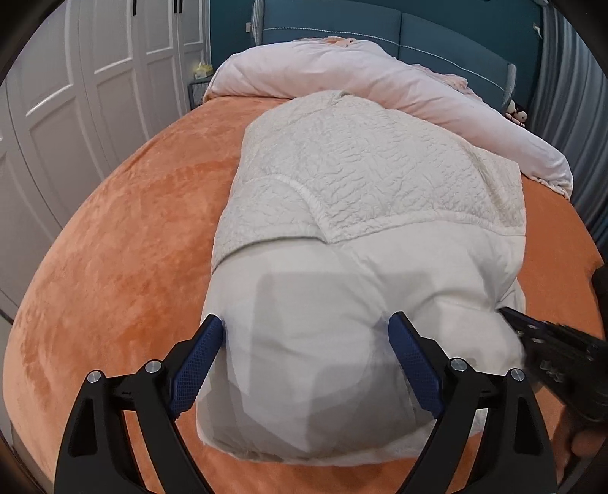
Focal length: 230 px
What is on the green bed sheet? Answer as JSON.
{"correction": "the bed sheet is orange, not green", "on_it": "a folded white padded item and a pale bunched duvet"}
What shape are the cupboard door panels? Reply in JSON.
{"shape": "rectangular"}
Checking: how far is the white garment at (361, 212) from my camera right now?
5.3 inches
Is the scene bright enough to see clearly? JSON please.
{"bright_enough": true}
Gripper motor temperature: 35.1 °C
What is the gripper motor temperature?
The gripper motor temperature is 35.1 °C.
